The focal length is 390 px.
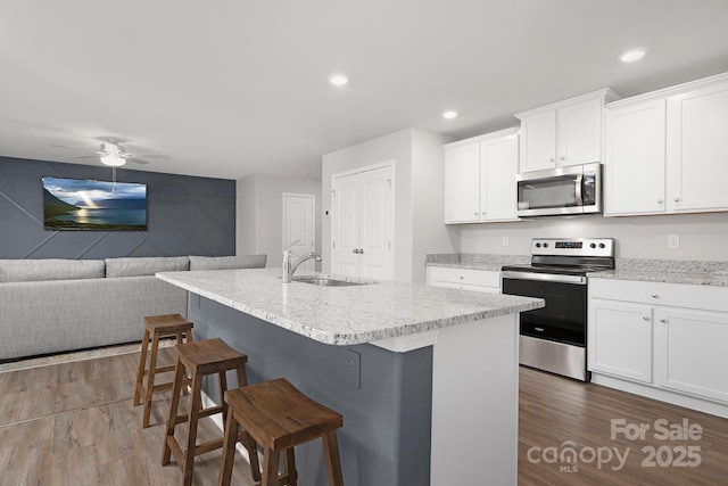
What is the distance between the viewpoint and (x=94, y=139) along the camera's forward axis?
489 centimetres

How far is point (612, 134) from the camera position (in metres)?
3.15

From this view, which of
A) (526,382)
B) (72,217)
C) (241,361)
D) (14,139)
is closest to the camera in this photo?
(241,361)

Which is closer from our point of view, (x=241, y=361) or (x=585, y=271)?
(x=241, y=361)

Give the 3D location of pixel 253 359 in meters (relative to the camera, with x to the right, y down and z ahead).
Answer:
(-0.61, 0.63, 2.14)

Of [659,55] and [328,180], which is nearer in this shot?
[659,55]

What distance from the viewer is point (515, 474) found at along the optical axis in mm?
1629

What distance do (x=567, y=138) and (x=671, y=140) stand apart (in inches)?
29.3

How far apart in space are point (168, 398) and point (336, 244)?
2.93 meters

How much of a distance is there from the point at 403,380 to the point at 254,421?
1.59 ft

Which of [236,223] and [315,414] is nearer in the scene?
[315,414]

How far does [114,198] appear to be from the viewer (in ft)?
22.3

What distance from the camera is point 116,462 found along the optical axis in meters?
2.04

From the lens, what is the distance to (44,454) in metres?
2.10

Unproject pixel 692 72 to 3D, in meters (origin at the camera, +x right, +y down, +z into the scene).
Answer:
(2.41, -1.25, 2.87)

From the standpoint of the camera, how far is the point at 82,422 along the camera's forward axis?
2.47 m

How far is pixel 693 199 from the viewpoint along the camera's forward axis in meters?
2.78

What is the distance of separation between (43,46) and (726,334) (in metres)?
4.76

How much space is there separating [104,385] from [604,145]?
4476 mm

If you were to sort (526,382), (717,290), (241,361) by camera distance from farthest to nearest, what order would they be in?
(526,382), (717,290), (241,361)

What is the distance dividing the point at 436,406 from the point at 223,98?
3210 mm

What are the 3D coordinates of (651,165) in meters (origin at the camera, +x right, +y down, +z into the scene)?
(2.18, -0.59, 2.97)

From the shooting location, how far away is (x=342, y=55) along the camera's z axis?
265 centimetres
